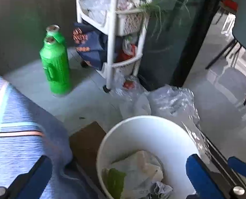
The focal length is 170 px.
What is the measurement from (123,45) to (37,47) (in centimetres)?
59.0

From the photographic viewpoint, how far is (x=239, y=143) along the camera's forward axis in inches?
34.55

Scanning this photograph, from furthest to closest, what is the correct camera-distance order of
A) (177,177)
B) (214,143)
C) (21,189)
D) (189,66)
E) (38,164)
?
(214,143), (189,66), (177,177), (38,164), (21,189)

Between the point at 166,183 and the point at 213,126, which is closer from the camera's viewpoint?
the point at 166,183

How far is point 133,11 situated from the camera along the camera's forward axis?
2.059 feet

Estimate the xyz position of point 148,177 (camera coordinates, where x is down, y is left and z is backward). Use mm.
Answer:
(196, -66, -384)

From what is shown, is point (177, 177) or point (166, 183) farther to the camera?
point (166, 183)

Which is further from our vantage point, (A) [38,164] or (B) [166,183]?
(B) [166,183]

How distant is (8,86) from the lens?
0.224 m

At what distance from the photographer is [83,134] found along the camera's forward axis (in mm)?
546

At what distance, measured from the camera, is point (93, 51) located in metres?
0.816

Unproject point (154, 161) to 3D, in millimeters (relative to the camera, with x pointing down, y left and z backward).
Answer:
(163, -84, -409)

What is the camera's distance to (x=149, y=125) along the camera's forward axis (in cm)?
34.4

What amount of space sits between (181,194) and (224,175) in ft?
1.968

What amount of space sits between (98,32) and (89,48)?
0.094 meters

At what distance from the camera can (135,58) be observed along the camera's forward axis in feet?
2.889

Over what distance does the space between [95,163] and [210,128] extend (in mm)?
774

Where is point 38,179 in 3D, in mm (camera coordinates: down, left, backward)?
(48, 51, -83)

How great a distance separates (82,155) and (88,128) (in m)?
0.099

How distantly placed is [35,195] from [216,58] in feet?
4.754

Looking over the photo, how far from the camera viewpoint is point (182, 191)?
0.288 meters

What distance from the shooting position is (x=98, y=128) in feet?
1.859

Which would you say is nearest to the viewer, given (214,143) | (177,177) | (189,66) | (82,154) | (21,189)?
(21,189)
